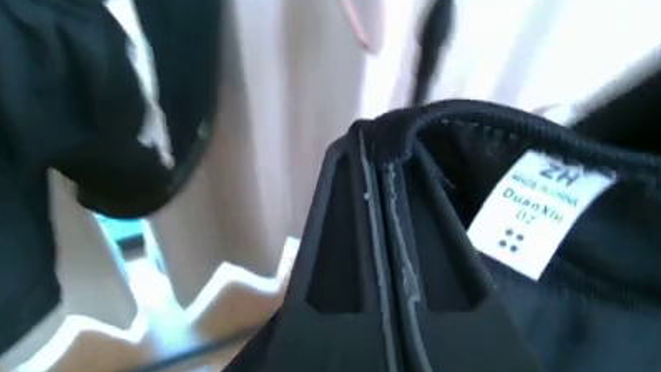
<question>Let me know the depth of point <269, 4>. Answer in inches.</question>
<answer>28.9 in</answer>
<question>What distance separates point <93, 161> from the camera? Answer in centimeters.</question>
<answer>48.7 cm</answer>
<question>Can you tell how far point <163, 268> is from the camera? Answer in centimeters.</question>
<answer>103.0 cm</answer>
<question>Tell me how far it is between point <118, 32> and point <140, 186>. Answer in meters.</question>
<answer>0.266 m</answer>
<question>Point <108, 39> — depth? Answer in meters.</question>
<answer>0.355 m</answer>
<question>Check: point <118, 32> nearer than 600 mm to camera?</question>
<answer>Yes</answer>
